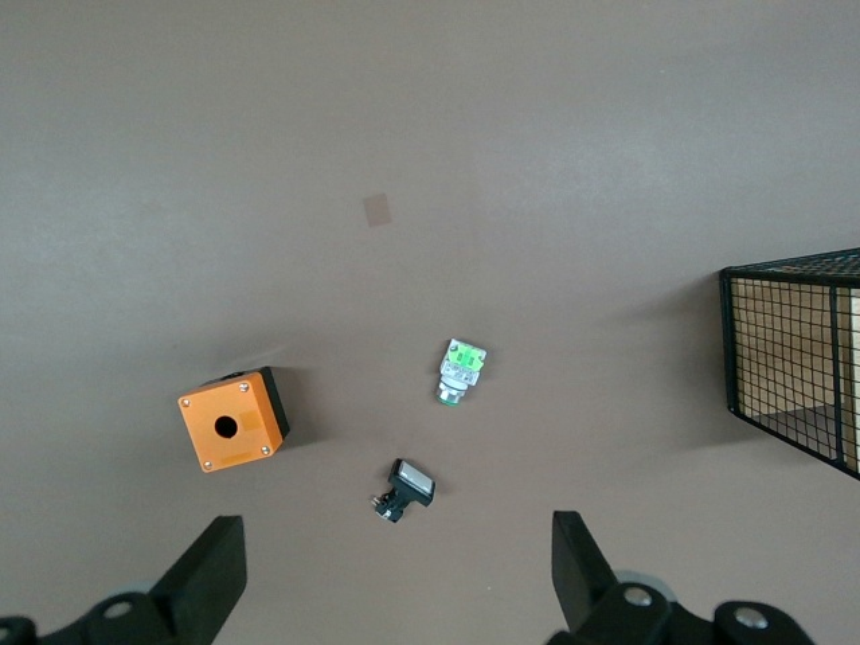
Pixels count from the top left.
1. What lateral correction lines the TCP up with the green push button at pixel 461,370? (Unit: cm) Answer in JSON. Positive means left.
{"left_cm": -3.7}
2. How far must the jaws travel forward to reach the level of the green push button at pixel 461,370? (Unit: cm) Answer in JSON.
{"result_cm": 35.7}
